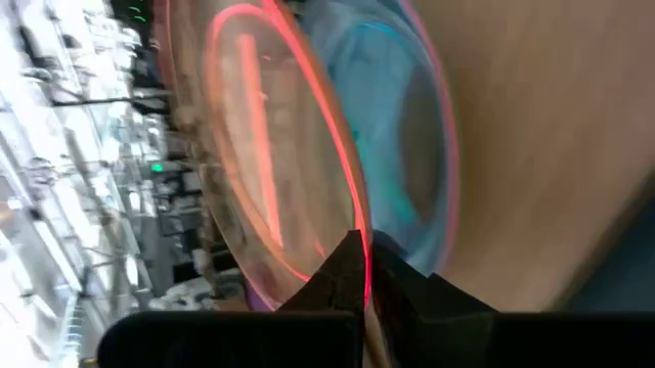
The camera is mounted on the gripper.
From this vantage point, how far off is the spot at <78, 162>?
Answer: About 10 ft
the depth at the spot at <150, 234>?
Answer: About 12 ft
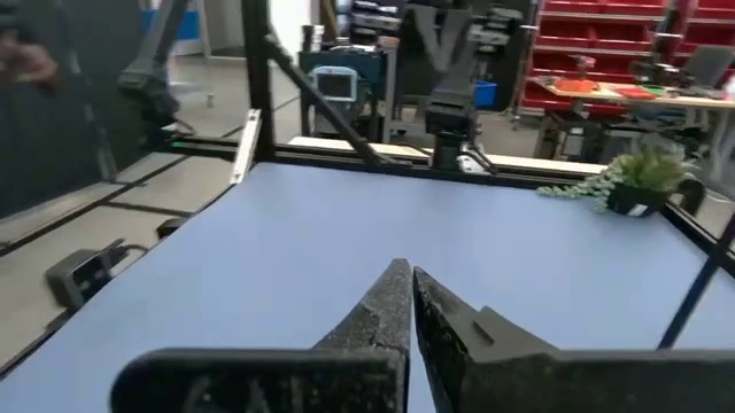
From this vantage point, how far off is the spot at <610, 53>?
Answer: About 12 ft
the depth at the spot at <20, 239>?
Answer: About 6 ft
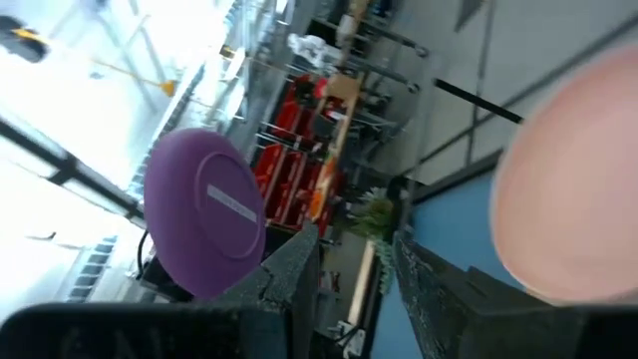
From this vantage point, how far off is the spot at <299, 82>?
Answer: About 15 ft
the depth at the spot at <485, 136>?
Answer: About 7 ft
